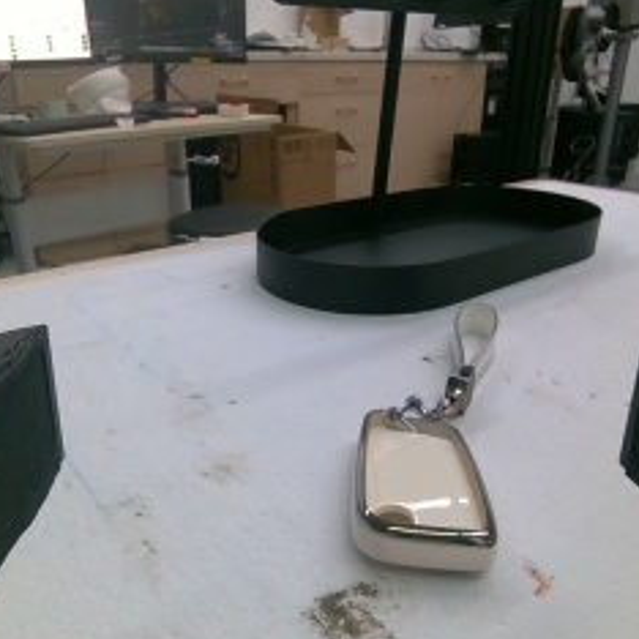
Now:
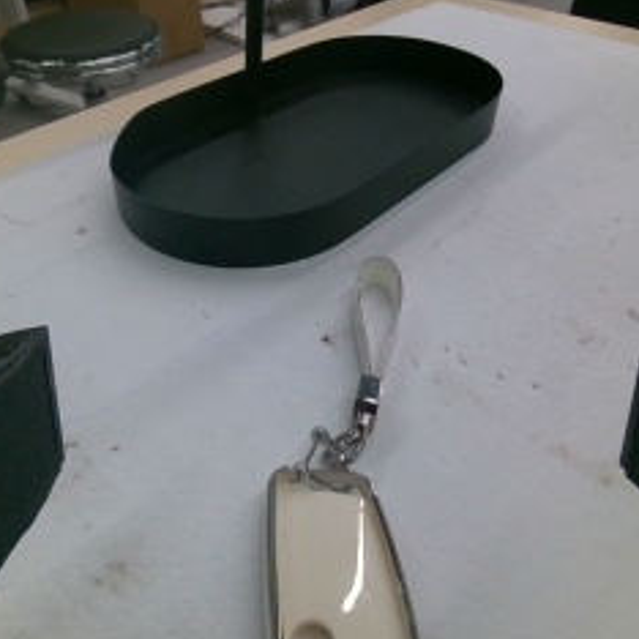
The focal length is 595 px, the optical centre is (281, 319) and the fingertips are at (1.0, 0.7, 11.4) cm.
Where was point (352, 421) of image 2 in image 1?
[444, 395]
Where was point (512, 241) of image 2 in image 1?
[610, 316]
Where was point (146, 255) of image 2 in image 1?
[275, 303]
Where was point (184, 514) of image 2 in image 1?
[286, 446]
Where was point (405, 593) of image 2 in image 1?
[485, 499]
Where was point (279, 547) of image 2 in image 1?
[369, 459]
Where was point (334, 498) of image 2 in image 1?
[424, 438]
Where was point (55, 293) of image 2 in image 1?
[199, 316]
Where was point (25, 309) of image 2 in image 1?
[174, 322]
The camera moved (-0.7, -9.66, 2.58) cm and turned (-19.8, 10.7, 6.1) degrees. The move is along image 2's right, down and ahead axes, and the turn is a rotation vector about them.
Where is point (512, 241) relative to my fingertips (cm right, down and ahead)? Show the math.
In image 1: (610, 316)
Lens distortion: small
Without the rotation = (610, 316) rotated by (19.8, -10.7, -6.1) degrees = (481, 80)
Disparity in y = 80 − 241 = -161 px
Pixels from centre = 80 − 319 = -239 px
Depth = (focal length × move down − pixels from centre × move ahead) ÷ disparity = (595 × (-9.66) − (-239) × 2.58) ÷ (-161) = (-5747.7 − (-616.62)) ÷ (-161) = -5131.08 ÷ (-161) = 31.9 cm
Right of the camera = (x − centre x) × depth ÷ focal length = (512 − 281) × 31.9 ÷ 595 = 12.4 cm
Down from the camera = (y − centre y) × depth ÷ focal length = (241 − 319) × 31.9 ÷ 595 = -4.2 cm
Offset = (right, down, depth) − fingertips = (12.4, -4.2, 31.9) − (1.0, 0.7, 11.4) = (11.4, -4.9, 20.5) cm
Between the fingers? no
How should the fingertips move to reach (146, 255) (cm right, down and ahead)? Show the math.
In image 1: (275, 303)
Lens distortion: small
Without the rotation = (275, 303) rotated by (19.8, -10.7, -6.1) degrees = (143, 91)
Disparity in y = 91 − 255 = -164 px
Pixels from centre = 91 − 319 = -228 px
Depth = (focal length × move down − pixels from centre × move ahead) ÷ disparity = (595 × (-9.66) − (-228) × 2.58) ÷ (-164) = (-5747.7 − (-588.24)) ÷ (-164) = -5159.46 ÷ (-164) = 31.5 cm
Right of the camera = (x − centre x) × depth ÷ focal length = (146 − 281) × 31.5 ÷ 595 = -7.1 cm
Down from the camera = (y − centre y) × depth ÷ focal length = (255 − 319) × 31.5 ÷ 595 = -3.4 cm
Offset = (right, down, depth) − fingertips = (-7.1, -3.4, 31.5) − (1.0, 0.7, 11.4) = (-8.1, -4.1, 20.1) cm
Between the fingers? no
